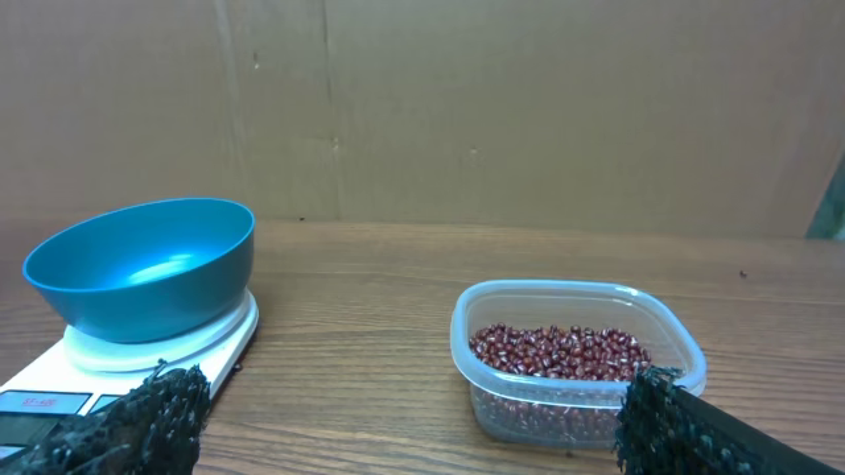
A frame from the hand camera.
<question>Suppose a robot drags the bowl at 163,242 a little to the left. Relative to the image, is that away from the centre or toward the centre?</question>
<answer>Away from the centre</answer>
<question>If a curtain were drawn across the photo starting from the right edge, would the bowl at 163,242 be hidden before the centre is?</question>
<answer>No</answer>
